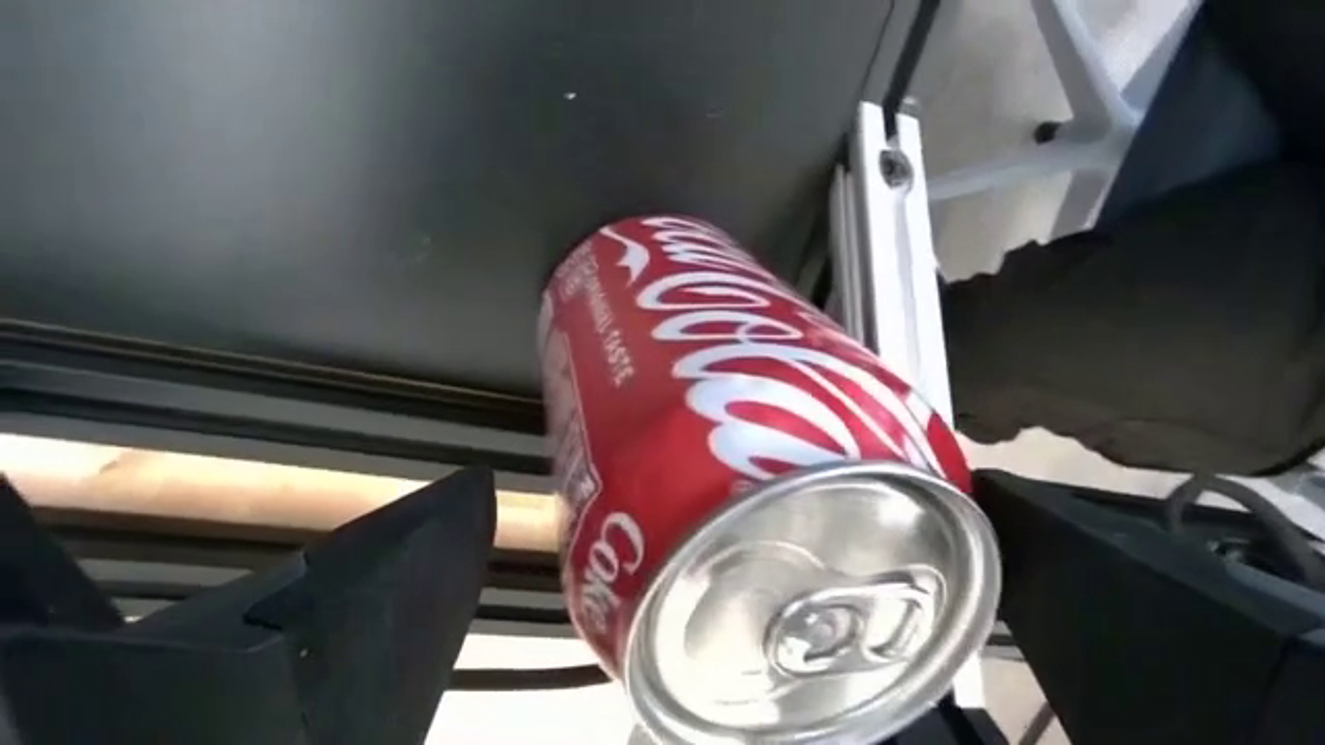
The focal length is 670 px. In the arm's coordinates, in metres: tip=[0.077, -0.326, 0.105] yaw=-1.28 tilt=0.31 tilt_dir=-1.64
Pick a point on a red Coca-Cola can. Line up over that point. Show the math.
Red Coca-Cola can: at (748, 541)
Where the gripper would land: (731, 496)
Error right in the picture ≈ -0.008 m (measured parallel to the ground, though from here the point appears right of the landing spot)
Error up in the picture ≈ 0.012 m (measured parallel to the ground, though from here the point appears below the landing spot)
Picture right, in the arm's axes = (cos(yaw), sin(yaw)) = (cos(-1.28), sin(-1.28)) = (0.287, -0.958)
Picture up, in the arm's axes = (-sin(yaw), cos(yaw)) = (0.958, 0.287)
Move = error right × picture right + error up × picture up = -0.008 × (0.287, -0.958) + 0.012 × (0.958, 0.287) = (0.009, 0.011) m
New position = tip + move = (0.077, -0.326) + (0.009, 0.011) = (0.086, -0.315) m
Distance to move = √(0.009² + 0.011²) = 0.014 m
Lined up to begin with (within 0.02 m)? 0.014 < 0.02, so yes
